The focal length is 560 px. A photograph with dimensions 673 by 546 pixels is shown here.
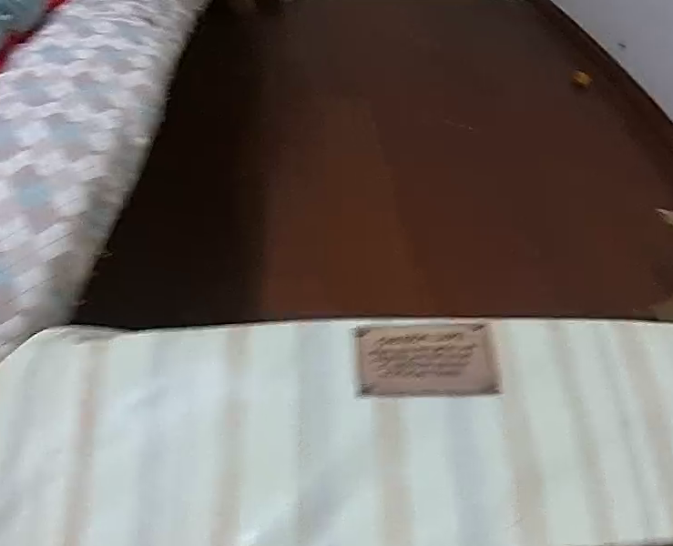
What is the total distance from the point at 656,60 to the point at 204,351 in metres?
1.465

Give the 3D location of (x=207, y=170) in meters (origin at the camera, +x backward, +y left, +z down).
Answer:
(-1.202, 0.280, -0.235)

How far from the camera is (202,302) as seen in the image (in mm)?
938

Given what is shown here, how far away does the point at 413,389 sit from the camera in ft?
0.920

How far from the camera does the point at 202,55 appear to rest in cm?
167.1

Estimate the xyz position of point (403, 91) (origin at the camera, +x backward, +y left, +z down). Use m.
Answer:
(-1.416, -0.170, -0.487)

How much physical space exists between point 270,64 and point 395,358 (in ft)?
4.794

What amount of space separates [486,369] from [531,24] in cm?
193.5

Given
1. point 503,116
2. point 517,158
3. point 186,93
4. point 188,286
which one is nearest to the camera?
point 188,286

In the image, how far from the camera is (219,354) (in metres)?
0.301

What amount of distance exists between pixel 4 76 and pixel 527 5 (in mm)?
2018

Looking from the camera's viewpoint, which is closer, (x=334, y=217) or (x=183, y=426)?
(x=183, y=426)

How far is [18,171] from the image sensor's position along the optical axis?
427 mm

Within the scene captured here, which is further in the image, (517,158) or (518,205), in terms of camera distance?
(517,158)

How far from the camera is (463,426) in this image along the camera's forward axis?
26.5cm

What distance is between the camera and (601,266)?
97.6 centimetres

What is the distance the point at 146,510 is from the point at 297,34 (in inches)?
69.06

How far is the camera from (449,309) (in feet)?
2.974

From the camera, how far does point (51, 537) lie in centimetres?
23.0

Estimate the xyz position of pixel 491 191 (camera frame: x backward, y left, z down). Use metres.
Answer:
(-1.116, -0.312, -0.178)

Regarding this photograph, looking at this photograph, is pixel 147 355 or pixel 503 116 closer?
pixel 147 355

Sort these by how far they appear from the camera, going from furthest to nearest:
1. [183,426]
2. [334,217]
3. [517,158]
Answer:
1. [517,158]
2. [334,217]
3. [183,426]

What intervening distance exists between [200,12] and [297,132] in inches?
16.40
